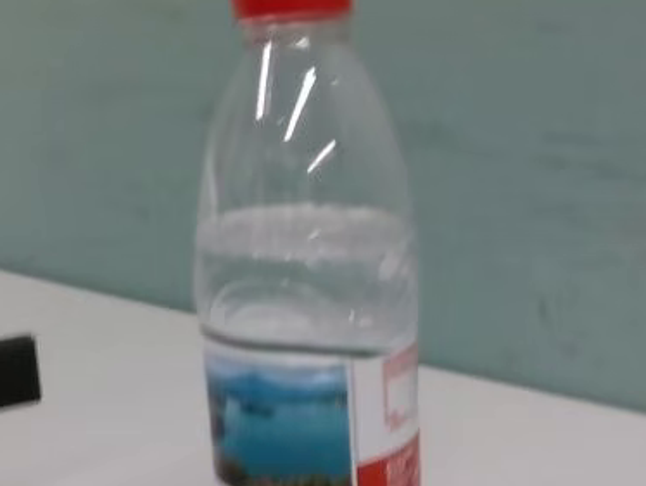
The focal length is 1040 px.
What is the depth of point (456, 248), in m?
0.590
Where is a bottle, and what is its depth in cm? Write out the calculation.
Location: (304, 331)
Edge pixels: (196, 304), (419, 299)
Span in pixels = sqrt((419 - 196)^2 + (304 - 299)^2) = 223 px
Actual span ≈ 6.2 cm
Distance = focal length * actual span / span in pixels = 1040 * 6.2 / 223 = 28.9 cm
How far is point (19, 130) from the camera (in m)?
0.827
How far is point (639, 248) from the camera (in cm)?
52.0
